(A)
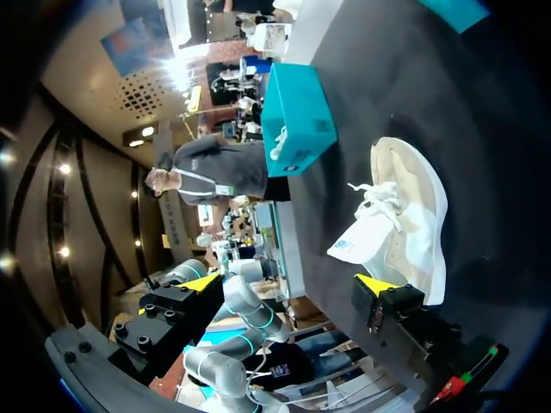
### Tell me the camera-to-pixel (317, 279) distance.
about 0.77 m

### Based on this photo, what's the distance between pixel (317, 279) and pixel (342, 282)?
about 0.24 m

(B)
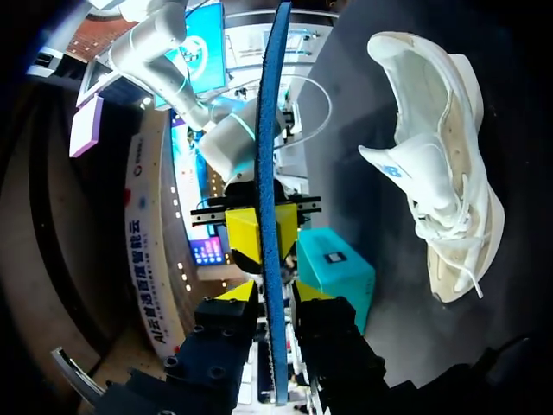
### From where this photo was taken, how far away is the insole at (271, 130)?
about 0.06 m

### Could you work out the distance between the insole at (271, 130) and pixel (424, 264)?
about 0.30 m

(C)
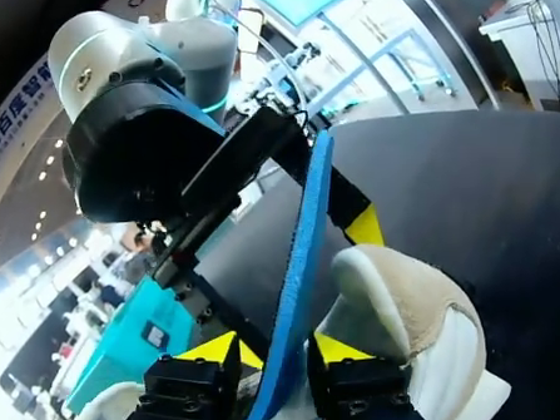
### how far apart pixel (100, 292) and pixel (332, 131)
about 5.24 m

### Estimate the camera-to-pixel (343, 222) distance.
about 0.13 m

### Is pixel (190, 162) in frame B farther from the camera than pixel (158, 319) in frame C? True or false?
true

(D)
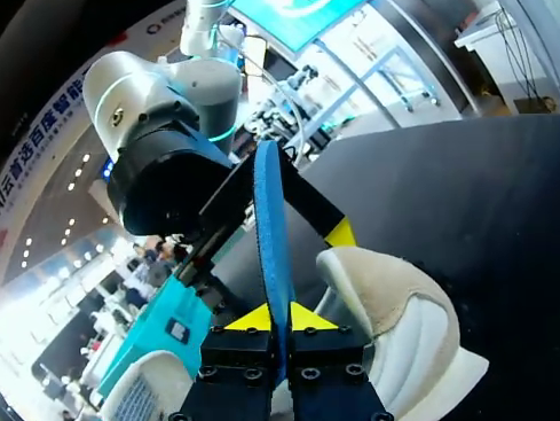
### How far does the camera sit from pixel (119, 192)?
about 0.11 m

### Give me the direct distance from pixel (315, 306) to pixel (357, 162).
about 0.37 m

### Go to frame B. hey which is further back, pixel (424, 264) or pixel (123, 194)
pixel (123, 194)

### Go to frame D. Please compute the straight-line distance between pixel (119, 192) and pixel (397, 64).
about 3.02 m

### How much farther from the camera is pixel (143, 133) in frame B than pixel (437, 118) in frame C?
3.87 m

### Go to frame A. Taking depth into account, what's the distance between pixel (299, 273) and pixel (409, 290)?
about 1.45 m

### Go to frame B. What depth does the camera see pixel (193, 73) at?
about 1.07 m

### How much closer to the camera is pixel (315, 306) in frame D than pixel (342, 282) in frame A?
0.25 m

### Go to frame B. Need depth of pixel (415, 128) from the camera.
about 0.13 m

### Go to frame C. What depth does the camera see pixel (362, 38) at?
about 3.05 m

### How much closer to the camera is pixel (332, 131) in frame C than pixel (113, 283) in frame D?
3.60 m

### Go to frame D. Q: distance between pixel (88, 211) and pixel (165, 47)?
about 4.58 m

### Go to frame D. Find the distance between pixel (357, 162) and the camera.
about 0.55 m

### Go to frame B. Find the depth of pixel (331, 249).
about 0.52 m

